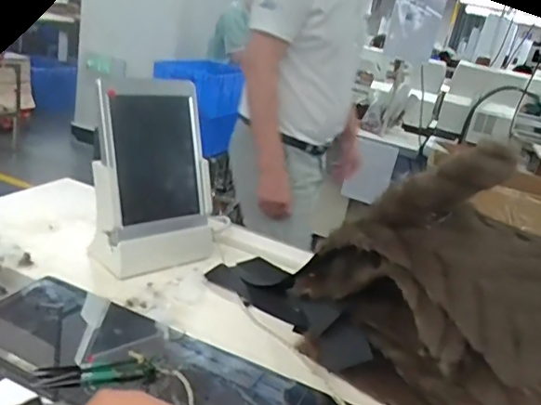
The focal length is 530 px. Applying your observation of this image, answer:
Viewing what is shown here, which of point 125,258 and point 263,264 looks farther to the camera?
point 263,264

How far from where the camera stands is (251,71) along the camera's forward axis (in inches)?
50.54

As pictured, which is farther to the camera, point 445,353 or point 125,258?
point 125,258

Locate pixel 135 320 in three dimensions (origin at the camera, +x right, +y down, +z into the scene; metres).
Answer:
(-0.147, 0.128, 0.576)

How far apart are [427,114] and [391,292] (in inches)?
93.90

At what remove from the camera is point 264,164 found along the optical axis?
4.356ft

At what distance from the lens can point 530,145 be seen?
7.193 ft

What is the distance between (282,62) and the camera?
1.275 m

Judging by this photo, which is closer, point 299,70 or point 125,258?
point 125,258

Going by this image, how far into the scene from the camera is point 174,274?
2.272 ft

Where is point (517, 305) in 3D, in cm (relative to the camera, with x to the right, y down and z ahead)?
(23.5, 9.8, 50.4)

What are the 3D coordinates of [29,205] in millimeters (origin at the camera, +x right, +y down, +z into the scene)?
(-380, 5, 833)

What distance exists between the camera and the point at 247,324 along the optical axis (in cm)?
63.8

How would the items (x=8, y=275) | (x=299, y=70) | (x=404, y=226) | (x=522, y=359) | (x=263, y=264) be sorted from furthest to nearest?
(x=299, y=70) → (x=263, y=264) → (x=8, y=275) → (x=404, y=226) → (x=522, y=359)

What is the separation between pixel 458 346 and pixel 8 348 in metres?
0.427

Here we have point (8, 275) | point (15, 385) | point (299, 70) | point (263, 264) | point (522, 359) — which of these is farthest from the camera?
point (299, 70)

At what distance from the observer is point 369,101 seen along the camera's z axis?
2702mm

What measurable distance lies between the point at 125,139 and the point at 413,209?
13.93 inches

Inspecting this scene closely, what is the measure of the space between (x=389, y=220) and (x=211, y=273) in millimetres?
260

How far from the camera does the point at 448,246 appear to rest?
1.808ft

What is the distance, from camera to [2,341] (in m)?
0.506

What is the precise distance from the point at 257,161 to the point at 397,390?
88.0 cm

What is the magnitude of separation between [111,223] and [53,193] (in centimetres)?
26.4
